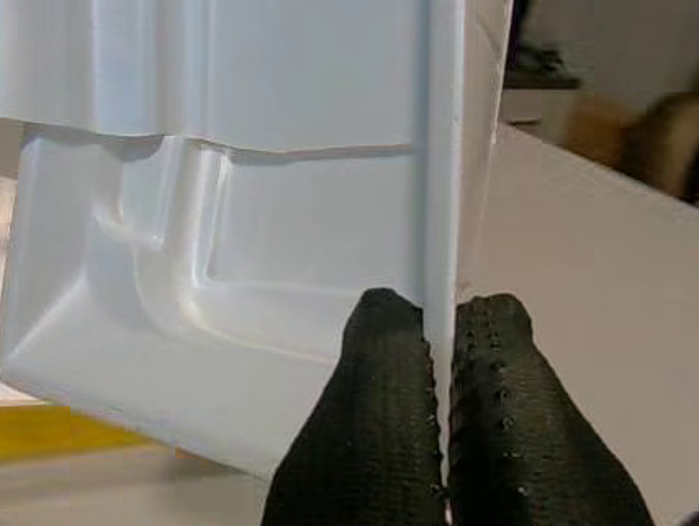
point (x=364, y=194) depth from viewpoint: 14.1cm
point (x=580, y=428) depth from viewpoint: 6.6cm
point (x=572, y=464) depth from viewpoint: 6.2cm
